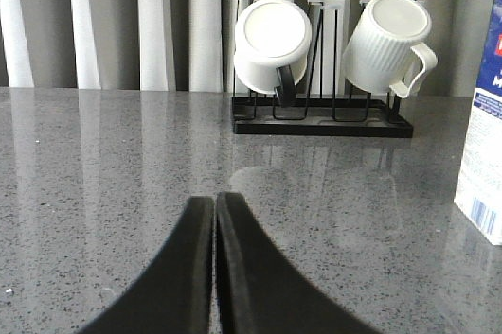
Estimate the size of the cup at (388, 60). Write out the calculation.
Real size ≈ 11.6 cm
Opposite edges: (373, 93), (416, 3)
Apparent size = sqrt((416 - 373)^2 + (93 - 3)^2) = 100 px
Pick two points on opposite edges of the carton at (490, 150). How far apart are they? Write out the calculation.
Real size ≈ 17.8 cm
Opposite edges: (490, 18), (490, 241)
Apparent size = 241 - 18 = 223 px
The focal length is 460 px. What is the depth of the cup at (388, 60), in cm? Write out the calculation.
Distance from the camera = focal length * real size / apparent size = 460 * 11.6 / 100 = 53.4 cm
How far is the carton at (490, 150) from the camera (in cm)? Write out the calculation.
Distance from the camera = focal length * real size / apparent size = 460 * 17.8 / 223 = 36.7 cm
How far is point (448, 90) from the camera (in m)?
0.81
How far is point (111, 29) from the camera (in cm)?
75.7
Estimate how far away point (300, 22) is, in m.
0.52
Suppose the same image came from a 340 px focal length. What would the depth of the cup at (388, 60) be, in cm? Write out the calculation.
Distance from the camera = focal length * real size / apparent size = 340 * 11.6 / 100 = 39.4 cm
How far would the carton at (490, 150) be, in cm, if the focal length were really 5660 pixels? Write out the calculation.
Distance from the camera = focal length * real size / apparent size = 5660 * 17.8 / 223 = 451.8 cm
